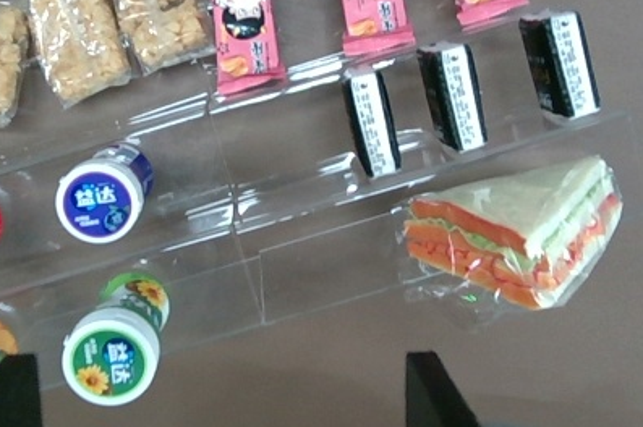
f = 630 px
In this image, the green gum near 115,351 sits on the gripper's left.
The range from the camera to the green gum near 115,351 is 36.3 cm.
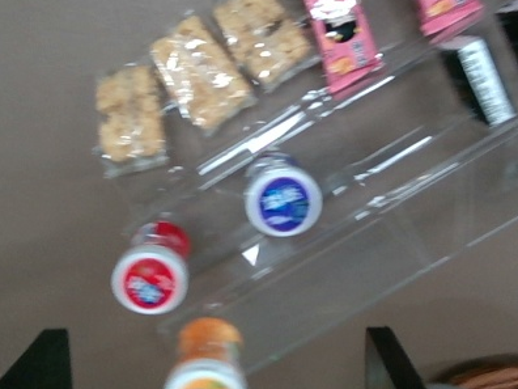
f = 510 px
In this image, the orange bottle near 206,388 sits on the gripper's left.
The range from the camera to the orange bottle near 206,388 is 35.6 cm.
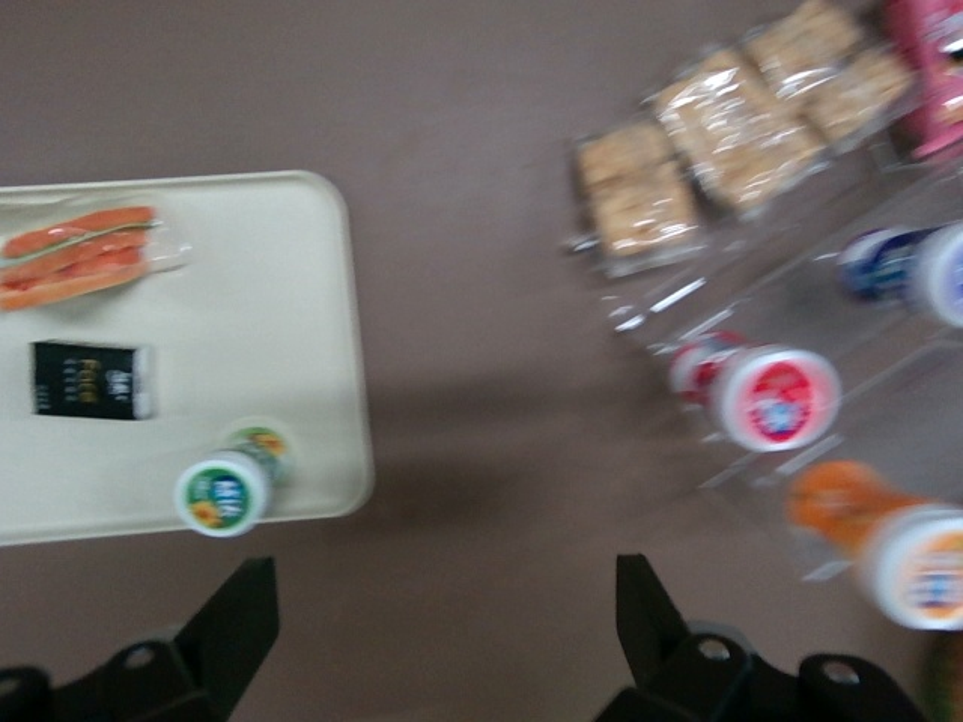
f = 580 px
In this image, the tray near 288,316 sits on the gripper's left.
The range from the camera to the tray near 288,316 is 44.1 cm.
